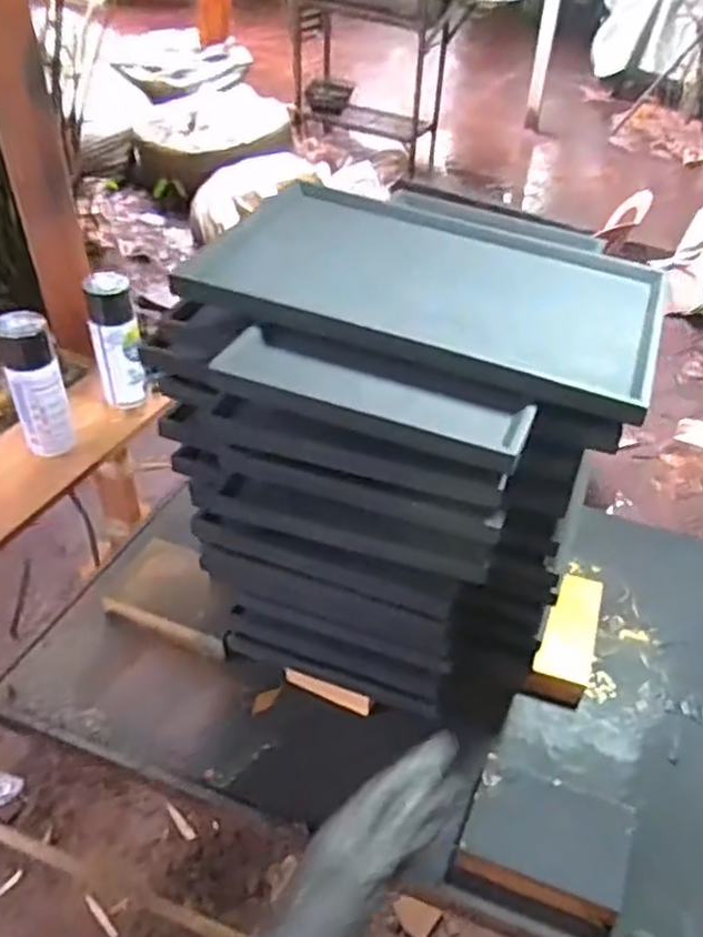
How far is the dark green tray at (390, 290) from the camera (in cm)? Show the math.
Endpoints: (182, 262), (653, 392)
True size ≈ 43.9 cm
Apparent size = sqrt((653 - 182)^2 + (392 - 262)^2) = 489 px
Focal length ≈ 750 px
Depth = focal length * true size / apparent size = 750 * 43.9 / 489 = 67.3 cm
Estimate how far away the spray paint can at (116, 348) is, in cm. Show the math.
Endpoints: (103, 271), (129, 408)
True size ≈ 21.2 cm
Apparent size = sqrt((129 - 103)^2 + (408 - 271)^2) = 139 px
Depth = focal length * true size / apparent size = 750 * 21.2 / 139 = 114.4 cm
